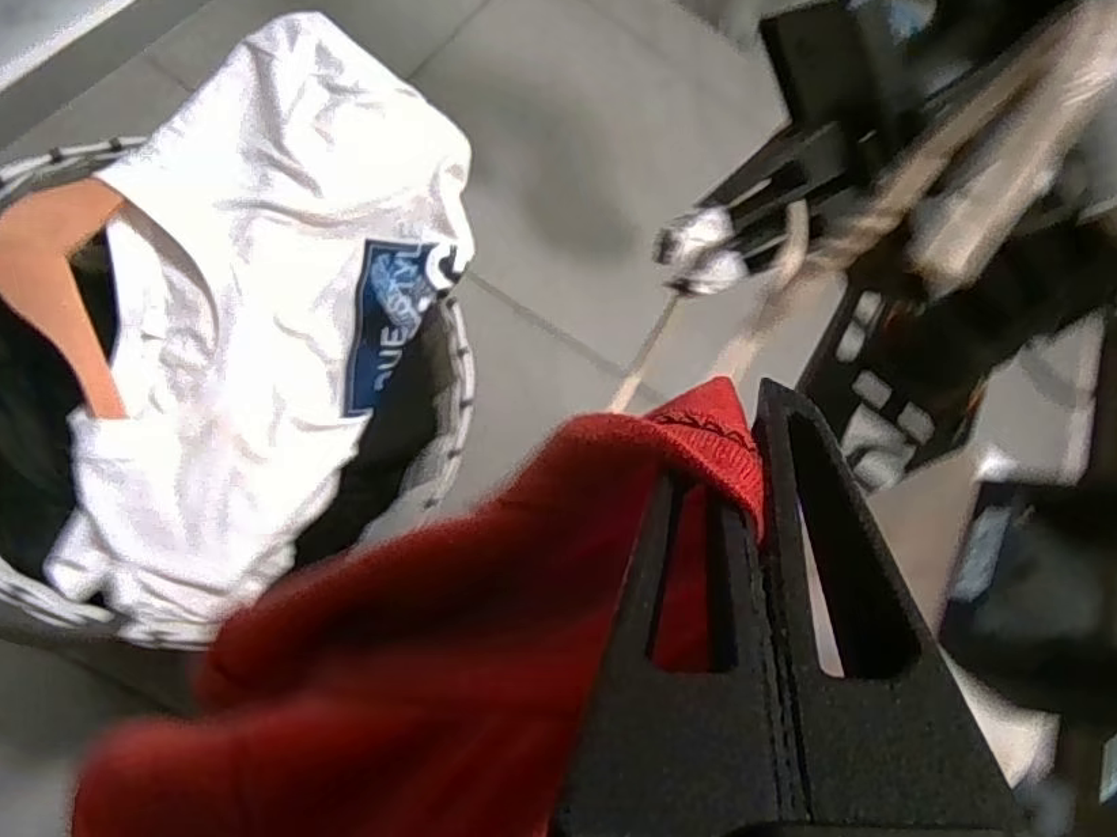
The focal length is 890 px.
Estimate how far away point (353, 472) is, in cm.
66.4
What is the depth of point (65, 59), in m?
0.93
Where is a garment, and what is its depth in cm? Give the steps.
Location: (291, 243)
Opposite edges: (66, 592), (374, 60)
Size in pixels = √((374 − 66)² + (592 − 60)²) = 615 px
True size ≈ 43.2 cm
Distance = focal length × true size ÷ size in pixels = 890 × 43.2 ÷ 615 = 62.5 cm
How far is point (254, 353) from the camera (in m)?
0.63
